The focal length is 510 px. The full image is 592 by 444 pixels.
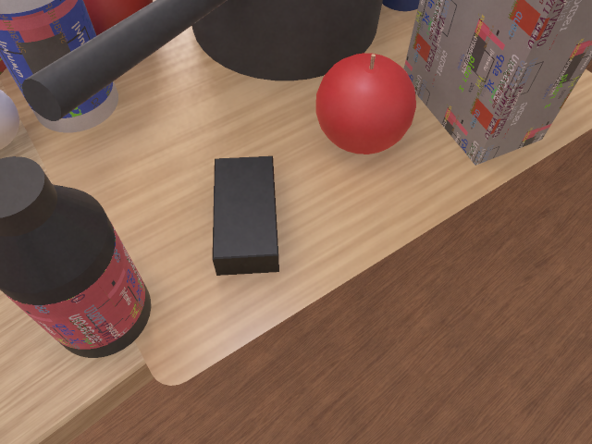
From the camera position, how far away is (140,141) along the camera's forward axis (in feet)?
1.226

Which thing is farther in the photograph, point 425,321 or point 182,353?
point 425,321

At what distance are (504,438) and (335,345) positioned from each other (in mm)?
318

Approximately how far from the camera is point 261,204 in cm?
31.7

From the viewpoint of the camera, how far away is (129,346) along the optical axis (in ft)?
0.955

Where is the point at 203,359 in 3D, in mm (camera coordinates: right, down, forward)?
(-52, 77, 287)

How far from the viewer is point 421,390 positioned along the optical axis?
890 mm

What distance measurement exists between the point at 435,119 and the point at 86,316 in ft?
0.920

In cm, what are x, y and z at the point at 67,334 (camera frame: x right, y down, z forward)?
(-11.4, 5.6, 25.5)

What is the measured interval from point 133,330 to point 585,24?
30.4cm

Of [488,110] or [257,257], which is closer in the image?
[257,257]

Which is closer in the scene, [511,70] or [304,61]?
[511,70]

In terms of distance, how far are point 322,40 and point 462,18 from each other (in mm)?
105

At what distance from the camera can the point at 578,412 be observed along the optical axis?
87.3 centimetres

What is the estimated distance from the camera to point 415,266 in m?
1.022

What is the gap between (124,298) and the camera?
261 mm

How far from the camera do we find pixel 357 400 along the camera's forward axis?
0.880 meters
